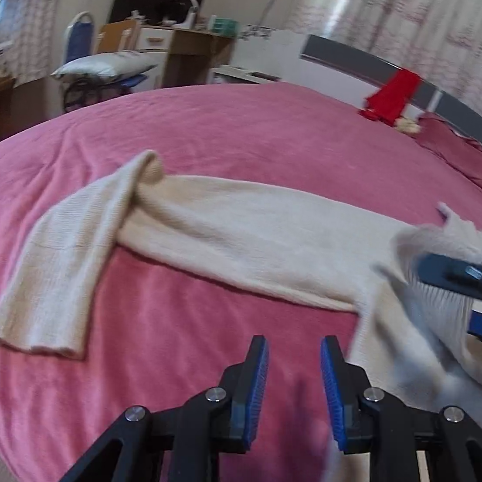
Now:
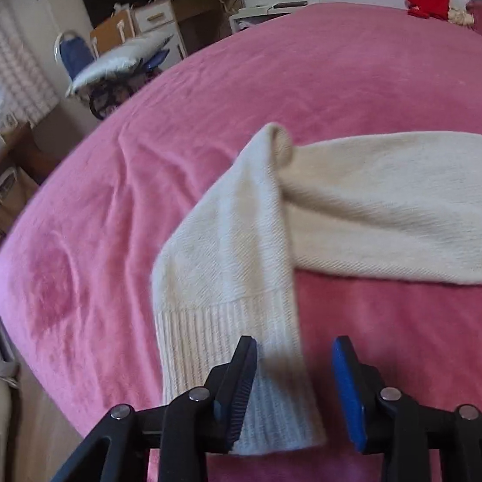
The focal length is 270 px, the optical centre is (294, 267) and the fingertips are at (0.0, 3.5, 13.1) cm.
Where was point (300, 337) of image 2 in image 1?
[94, 279]
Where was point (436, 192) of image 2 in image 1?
[249, 224]
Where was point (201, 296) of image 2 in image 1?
[56, 241]
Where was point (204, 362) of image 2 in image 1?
[38, 280]
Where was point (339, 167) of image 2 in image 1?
[186, 193]
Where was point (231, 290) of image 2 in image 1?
[73, 241]
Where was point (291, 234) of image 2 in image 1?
[126, 221]
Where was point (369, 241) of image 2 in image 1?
[175, 240]
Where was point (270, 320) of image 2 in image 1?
[84, 263]
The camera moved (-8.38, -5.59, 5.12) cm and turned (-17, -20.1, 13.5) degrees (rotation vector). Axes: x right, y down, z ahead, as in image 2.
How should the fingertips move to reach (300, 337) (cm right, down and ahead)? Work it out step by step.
Match in image 1: (94, 279)
Lens distortion: too large to triangulate
Estimated depth ≈ 14.8 cm
Right of the camera = (x - centre x) * depth / focal length = (300 - 294) * 14.8 / 270 = 0.3 cm
Down from the camera = (y - centre y) * depth / focal length = (337 - 267) * 14.8 / 270 = 3.8 cm
Offset = (right, down, depth) - fingertips = (0.3, 3.8, 14.8) - (0.0, 3.5, 13.1) = (0.3, 0.3, 1.7) cm
Would closing now pinch that exact spot? no
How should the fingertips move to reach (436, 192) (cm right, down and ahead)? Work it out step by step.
Match in image 1: (249, 224)
Lens distortion: too large to triangulate
Estimated depth ≈ 18.6 cm
Right of the camera ≈ 11.2 cm
Down from the camera ≈ -5.9 cm
Offset = (right, down, depth) - fingertips = (11.2, -5.9, 18.6) - (0.0, 3.5, 13.1) = (11.2, -9.4, 5.5) cm
Would closing now pinch that exact spot? no
